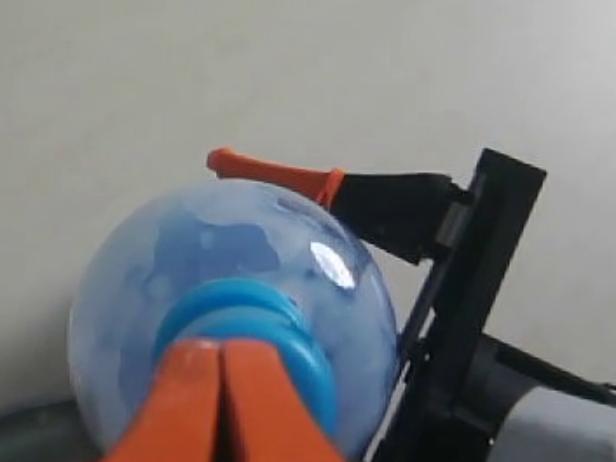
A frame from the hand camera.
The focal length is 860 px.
Identify whichever of pixel (595, 136) and pixel (103, 114) lies farther from the camera.
Options: pixel (103, 114) | pixel (595, 136)
pixel (595, 136)
Identify whichever of pixel (302, 379) and pixel (205, 84) lies farther from the camera.
Options: pixel (205, 84) | pixel (302, 379)
pixel (205, 84)
Identify whichever of pixel (470, 61) and pixel (86, 119) lies farther from the camera.
Options: pixel (470, 61) | pixel (86, 119)
pixel (470, 61)
Guess how far pixel (114, 183) is from the lens.
Options: 12 cm | 6 cm | 21 cm | 39 cm
39 cm
Length of the straight line joining pixel (205, 84) and pixel (103, 114)?
Options: 3 cm | 5 cm
5 cm
